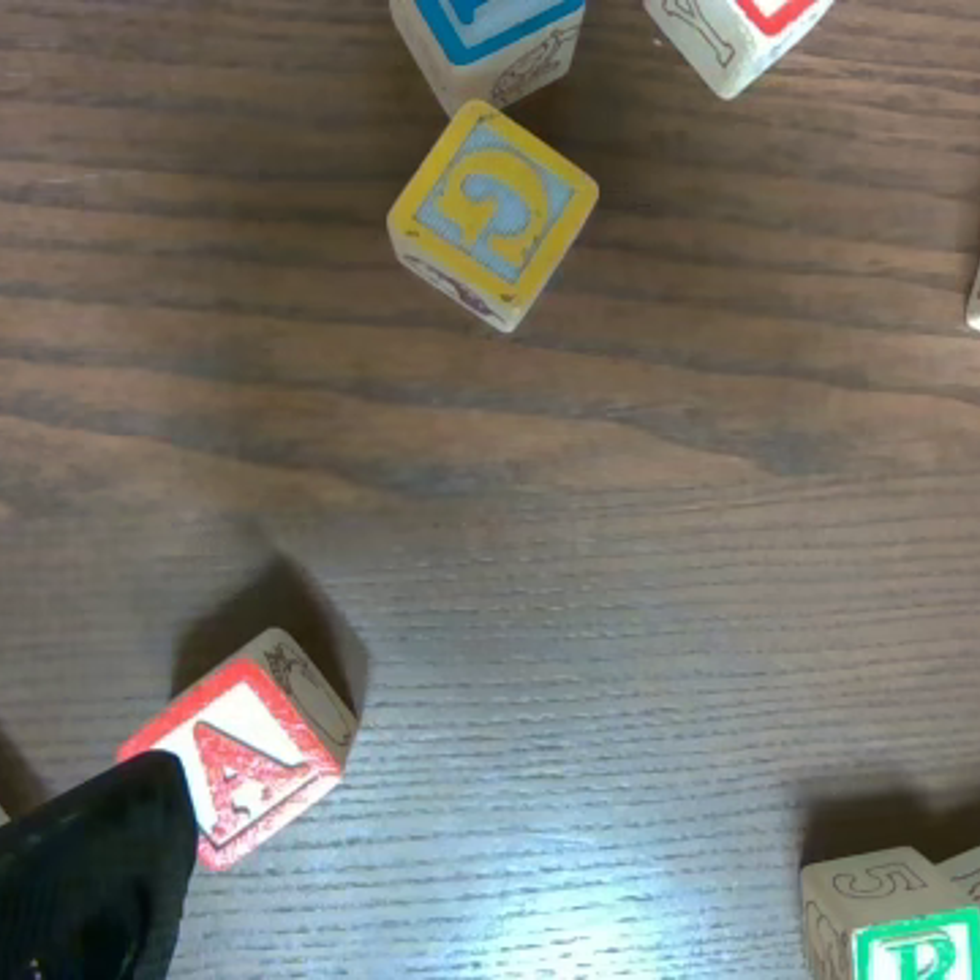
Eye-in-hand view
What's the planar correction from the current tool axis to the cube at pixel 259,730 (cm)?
6.4 to the left, then 3.8 down
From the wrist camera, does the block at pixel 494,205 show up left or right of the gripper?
left
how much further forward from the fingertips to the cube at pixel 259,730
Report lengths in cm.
5.4
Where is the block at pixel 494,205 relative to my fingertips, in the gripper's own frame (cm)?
2.2 to the left, then 4.7 up, then 10.2 forward
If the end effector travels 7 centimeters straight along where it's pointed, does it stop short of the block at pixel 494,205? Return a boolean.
True
